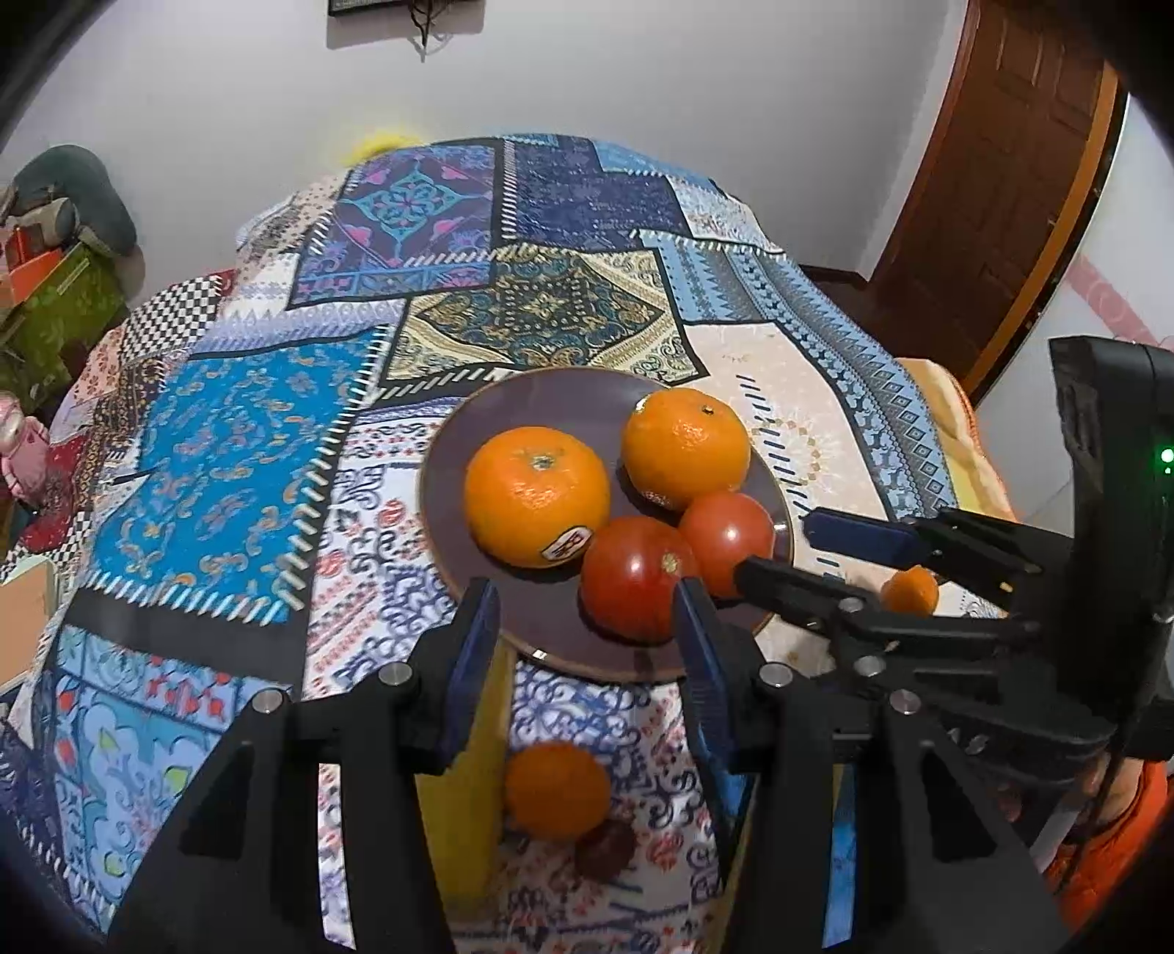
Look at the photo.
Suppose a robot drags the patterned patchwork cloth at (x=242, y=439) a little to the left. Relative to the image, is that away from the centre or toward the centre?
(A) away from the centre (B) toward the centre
(A) away from the centre
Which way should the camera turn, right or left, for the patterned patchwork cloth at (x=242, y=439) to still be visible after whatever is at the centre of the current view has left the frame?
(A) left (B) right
(A) left
